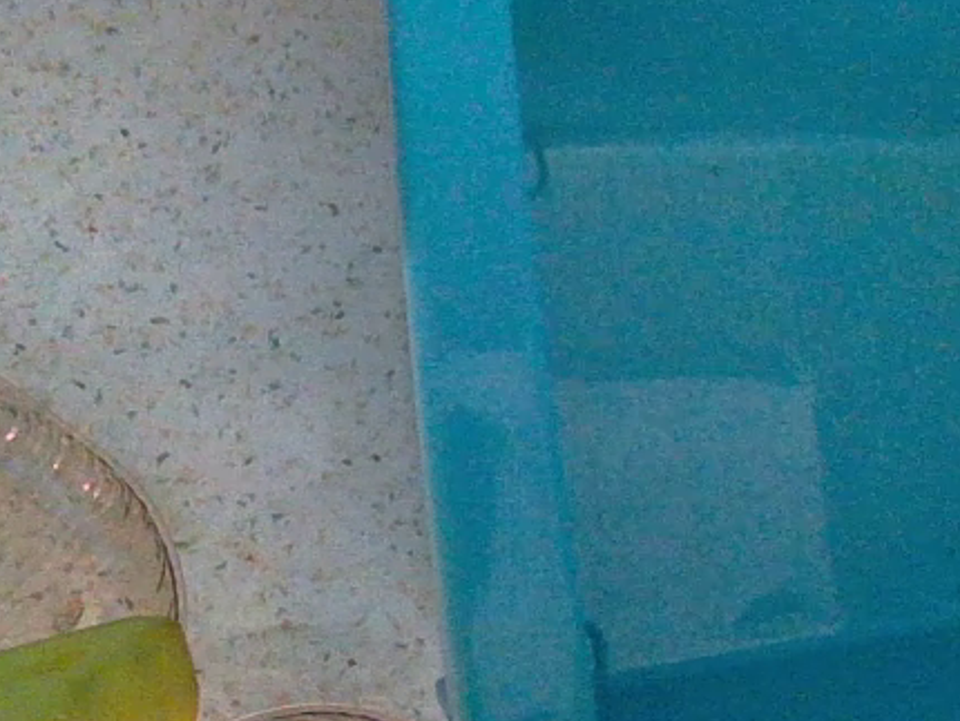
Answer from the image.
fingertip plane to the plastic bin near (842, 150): 258 millimeters
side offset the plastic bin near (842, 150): 97 millimeters to the right
